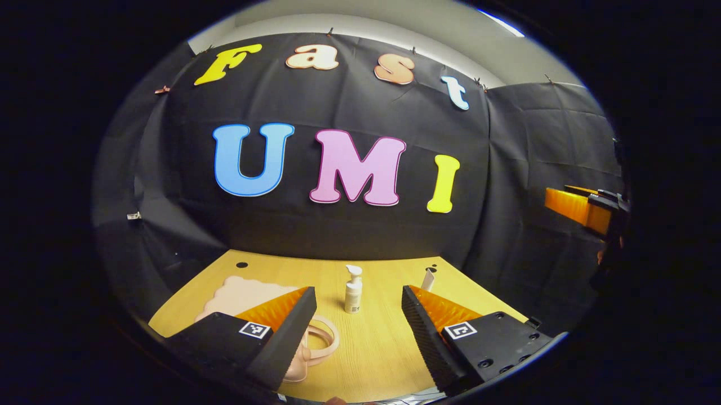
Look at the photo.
**Give the depth of the surface at (509, 183) relative to the camera. Answer in centimeters. A rough figure will do. Just the number.**
74

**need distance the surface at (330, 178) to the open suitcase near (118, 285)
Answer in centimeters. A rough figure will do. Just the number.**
Open suitcase not visible.

**From the surface at (272, 153), how far is the surface at (226, 170)? Answer in centimeters. A rough figure will do. Just the number.**
21

